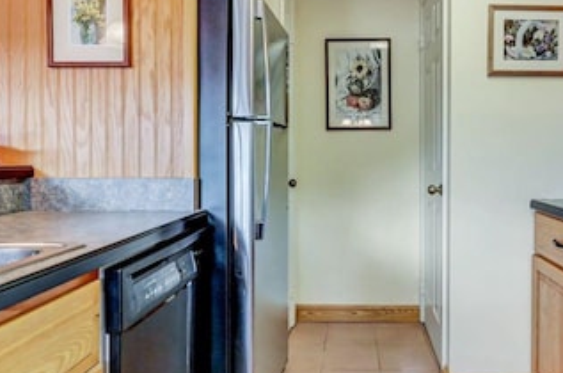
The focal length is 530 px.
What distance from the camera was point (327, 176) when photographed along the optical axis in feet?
11.2

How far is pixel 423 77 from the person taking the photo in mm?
3121

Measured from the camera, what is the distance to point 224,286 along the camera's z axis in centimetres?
197

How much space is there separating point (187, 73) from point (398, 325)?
2.15 m

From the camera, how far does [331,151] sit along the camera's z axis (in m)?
3.38

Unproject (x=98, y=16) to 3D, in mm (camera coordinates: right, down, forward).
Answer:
(-648, -619, 1999)

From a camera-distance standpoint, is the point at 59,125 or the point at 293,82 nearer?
the point at 59,125

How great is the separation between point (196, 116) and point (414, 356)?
1776mm

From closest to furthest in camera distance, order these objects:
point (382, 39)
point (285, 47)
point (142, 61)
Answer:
point (142, 61) → point (285, 47) → point (382, 39)

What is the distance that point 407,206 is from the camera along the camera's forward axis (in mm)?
3333

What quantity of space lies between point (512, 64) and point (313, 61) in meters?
1.46

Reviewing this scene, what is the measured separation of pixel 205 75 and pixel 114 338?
98 cm

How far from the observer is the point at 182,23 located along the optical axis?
6.44ft

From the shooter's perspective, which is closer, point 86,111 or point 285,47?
point 86,111

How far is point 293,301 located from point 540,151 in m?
1.85

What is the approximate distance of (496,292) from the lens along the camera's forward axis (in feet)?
7.43

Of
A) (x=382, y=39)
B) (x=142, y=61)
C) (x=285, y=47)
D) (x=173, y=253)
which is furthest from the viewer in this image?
(x=382, y=39)

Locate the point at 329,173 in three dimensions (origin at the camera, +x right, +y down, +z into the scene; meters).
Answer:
(0.32, -0.09, 3.40)

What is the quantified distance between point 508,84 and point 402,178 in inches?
48.2

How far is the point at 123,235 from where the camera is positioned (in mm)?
1433

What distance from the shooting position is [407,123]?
3.31 metres

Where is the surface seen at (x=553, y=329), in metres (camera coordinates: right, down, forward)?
(1.07, 0.56, 2.00)
